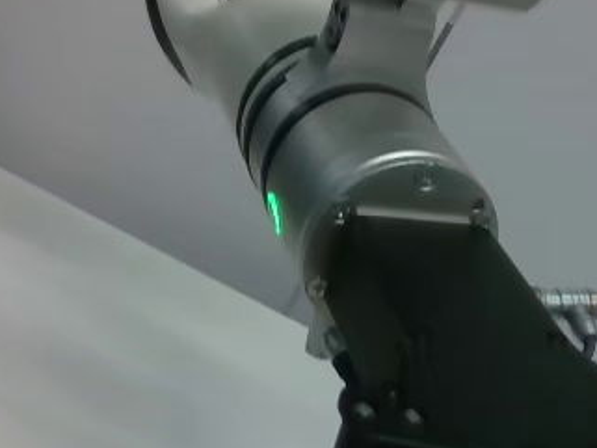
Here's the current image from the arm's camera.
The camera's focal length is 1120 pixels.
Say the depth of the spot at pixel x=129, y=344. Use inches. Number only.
25.5

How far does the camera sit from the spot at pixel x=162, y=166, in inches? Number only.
31.5

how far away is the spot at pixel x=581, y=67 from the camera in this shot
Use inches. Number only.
30.1

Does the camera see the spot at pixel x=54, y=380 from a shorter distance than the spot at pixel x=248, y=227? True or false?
True

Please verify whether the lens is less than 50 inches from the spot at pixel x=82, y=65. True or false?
True

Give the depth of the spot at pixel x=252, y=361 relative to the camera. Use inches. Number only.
27.8

